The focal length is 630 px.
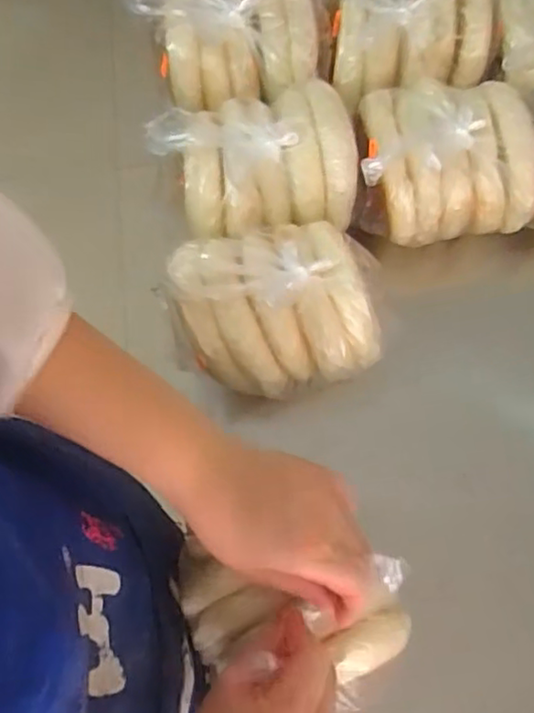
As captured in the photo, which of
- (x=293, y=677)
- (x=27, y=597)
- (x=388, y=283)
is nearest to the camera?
(x=27, y=597)

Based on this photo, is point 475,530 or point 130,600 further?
point 475,530

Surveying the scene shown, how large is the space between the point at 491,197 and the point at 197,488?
38.5cm

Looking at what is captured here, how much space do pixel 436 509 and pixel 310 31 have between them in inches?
18.13

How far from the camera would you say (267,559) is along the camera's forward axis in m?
0.37

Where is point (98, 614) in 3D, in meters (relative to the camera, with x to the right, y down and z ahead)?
(-0.098, 0.149, 0.366)

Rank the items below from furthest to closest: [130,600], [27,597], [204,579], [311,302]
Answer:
[311,302] > [204,579] > [130,600] > [27,597]

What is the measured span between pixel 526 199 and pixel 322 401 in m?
0.26

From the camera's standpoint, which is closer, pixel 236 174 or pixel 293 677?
pixel 293 677

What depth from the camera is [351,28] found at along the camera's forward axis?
0.58m

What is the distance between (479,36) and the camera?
0.59 metres

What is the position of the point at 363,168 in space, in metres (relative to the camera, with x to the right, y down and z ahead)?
(0.079, -0.154, 0.524)

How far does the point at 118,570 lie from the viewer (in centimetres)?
38.5

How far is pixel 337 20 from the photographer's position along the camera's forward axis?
60.2 centimetres

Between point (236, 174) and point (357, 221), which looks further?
point (357, 221)

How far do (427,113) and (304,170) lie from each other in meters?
0.12

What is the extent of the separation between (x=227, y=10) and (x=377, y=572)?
1.633ft

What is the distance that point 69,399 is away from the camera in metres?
0.38

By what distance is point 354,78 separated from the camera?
59.3cm

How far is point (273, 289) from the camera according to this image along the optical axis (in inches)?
18.78

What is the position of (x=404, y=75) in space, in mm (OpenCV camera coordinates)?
(128, -260, 591)

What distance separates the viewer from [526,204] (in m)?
0.57

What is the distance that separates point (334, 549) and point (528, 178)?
381mm
